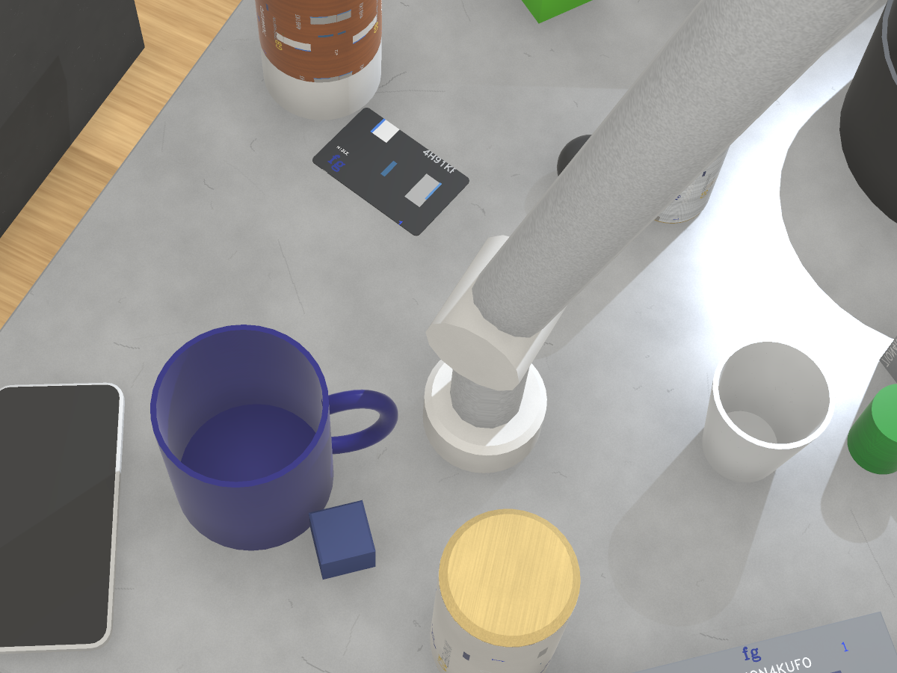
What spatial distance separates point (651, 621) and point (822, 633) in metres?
0.092

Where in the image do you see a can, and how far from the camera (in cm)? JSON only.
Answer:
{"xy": [503, 594], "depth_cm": 66.4}

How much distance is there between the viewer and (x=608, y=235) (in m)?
0.570

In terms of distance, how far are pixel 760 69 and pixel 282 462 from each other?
1.442 feet

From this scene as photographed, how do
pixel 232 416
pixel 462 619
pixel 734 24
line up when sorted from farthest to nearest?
pixel 232 416, pixel 462 619, pixel 734 24

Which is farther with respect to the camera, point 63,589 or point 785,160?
point 785,160

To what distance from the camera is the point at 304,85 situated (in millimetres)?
889

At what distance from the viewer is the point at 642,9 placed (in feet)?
3.189

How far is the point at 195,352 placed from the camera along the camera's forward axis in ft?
2.447

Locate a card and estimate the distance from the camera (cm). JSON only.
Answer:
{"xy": [391, 171], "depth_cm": 90.5}

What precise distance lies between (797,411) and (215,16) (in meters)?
1.100

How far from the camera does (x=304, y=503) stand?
763 millimetres

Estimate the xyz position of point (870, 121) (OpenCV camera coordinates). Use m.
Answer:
(0.256, -0.130, 0.878)

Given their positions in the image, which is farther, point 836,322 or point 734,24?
point 836,322

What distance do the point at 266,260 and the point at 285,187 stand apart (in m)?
0.053

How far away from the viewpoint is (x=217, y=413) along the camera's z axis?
823 millimetres

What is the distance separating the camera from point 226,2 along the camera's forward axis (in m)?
1.718

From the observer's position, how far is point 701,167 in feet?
1.688

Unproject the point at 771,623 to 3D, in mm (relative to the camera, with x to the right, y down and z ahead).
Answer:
(176, 156, 789)
